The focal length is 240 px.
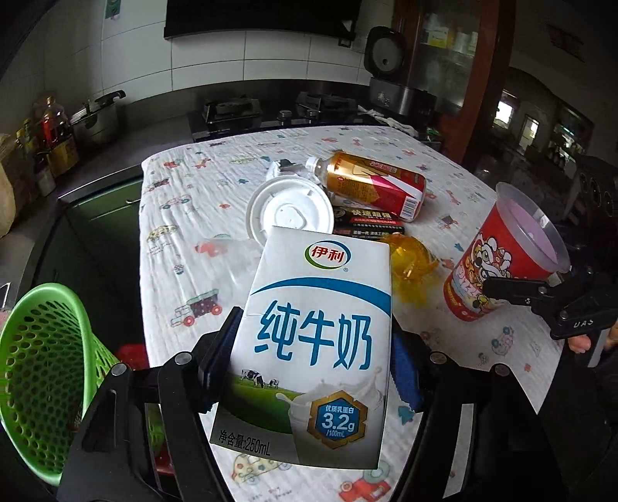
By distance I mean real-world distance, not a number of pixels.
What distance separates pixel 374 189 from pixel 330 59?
44.03 inches

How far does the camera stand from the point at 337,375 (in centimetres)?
8.0

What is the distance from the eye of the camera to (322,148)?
515 mm

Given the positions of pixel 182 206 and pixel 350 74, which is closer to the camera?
pixel 182 206

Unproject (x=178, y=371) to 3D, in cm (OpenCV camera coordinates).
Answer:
(-4.5, 4.2, 6.4)

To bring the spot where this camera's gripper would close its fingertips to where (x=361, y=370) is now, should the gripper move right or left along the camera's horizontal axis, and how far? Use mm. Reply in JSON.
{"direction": "right", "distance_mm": 19}

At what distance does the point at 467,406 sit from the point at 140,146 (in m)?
0.915

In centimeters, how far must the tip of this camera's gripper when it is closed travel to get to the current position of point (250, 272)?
13.3

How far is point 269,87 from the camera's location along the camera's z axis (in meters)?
0.938

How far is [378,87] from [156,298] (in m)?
1.155

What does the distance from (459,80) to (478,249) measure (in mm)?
1259

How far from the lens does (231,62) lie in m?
0.773

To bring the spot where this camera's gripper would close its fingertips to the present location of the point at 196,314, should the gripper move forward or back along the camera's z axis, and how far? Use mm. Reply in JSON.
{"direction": "forward", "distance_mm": 73}

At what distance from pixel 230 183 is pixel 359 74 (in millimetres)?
1224

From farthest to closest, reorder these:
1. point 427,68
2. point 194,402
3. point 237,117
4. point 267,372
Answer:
point 427,68 → point 237,117 → point 267,372 → point 194,402

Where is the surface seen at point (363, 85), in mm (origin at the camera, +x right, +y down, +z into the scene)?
(307, -969, 1147)

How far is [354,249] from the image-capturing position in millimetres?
115

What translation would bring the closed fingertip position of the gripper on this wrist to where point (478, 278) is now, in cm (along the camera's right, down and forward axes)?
(13.5, -1.1, 2.6)

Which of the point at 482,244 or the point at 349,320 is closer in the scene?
the point at 349,320

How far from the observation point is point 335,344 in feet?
0.289

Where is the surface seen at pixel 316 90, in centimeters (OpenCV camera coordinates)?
(2.9, -83.7, 105.8)

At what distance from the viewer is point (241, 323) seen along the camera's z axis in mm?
91

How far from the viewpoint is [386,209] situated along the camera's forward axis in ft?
1.074

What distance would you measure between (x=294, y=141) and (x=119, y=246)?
60.5 centimetres

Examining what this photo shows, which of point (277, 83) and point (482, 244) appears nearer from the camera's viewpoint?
point (482, 244)

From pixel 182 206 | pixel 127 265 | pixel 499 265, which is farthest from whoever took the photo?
pixel 127 265

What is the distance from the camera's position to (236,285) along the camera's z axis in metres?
0.234
